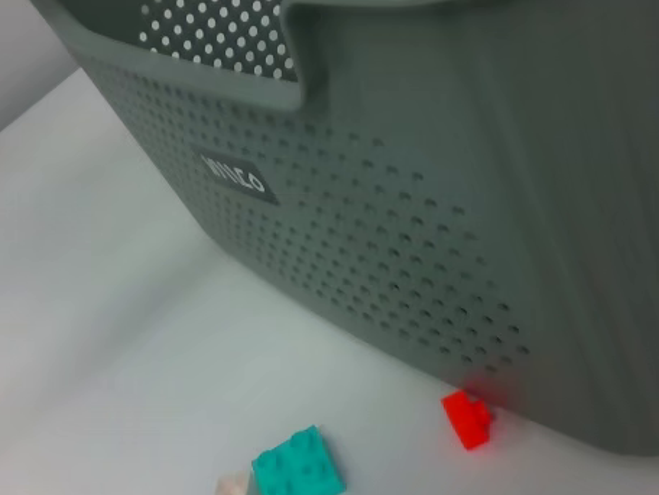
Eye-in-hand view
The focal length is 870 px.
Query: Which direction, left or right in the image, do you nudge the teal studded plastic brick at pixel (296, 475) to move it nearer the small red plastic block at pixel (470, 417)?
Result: Right
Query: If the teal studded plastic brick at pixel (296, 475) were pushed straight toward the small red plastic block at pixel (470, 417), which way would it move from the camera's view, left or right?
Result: Right
